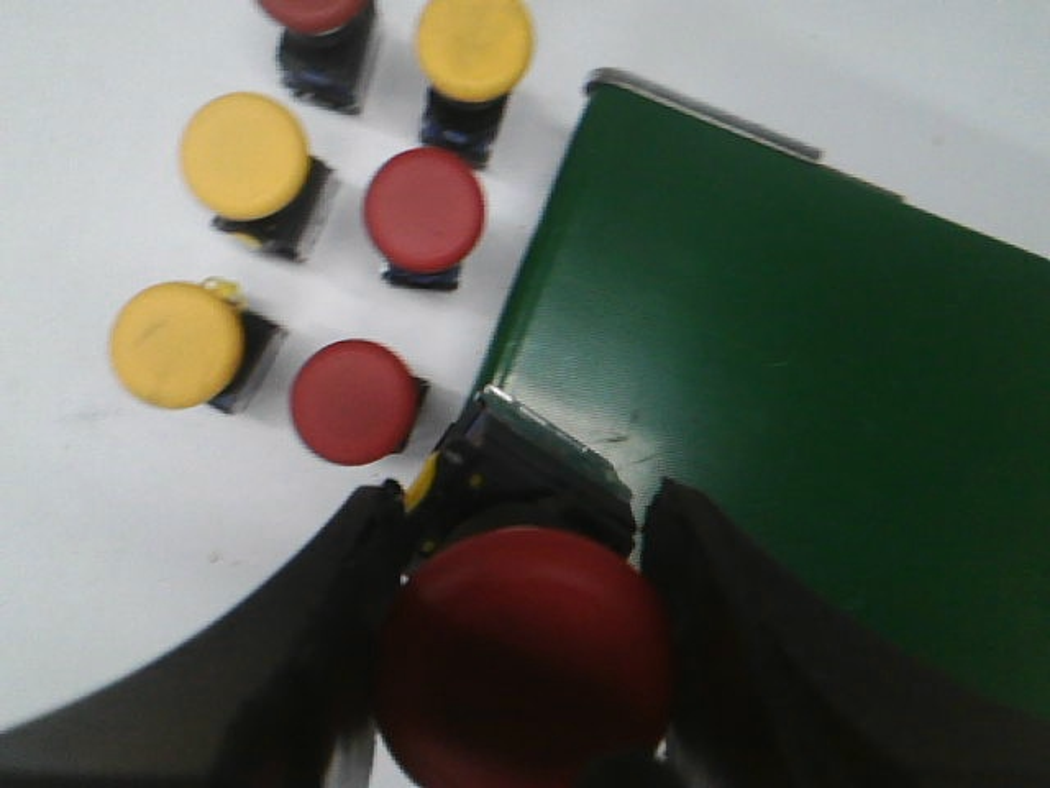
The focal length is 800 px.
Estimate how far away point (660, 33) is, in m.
0.337
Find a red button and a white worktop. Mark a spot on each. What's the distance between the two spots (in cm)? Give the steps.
Red button: at (525, 649), depth ≈ 9.7 cm
White worktop: at (99, 526), depth ≈ 30.7 cm
Offset across the image ≈ 16.4 cm
Depth offset = 30.7 - 9.7 = 21.0 cm
Total distance = √(offset across the image² + depth offset²) = √(16.4² + 21.0²) = 26.6 cm
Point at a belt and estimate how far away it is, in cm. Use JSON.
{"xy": [788, 412], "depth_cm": 26.2}
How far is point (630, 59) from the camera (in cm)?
33.5
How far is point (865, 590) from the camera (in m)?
0.261
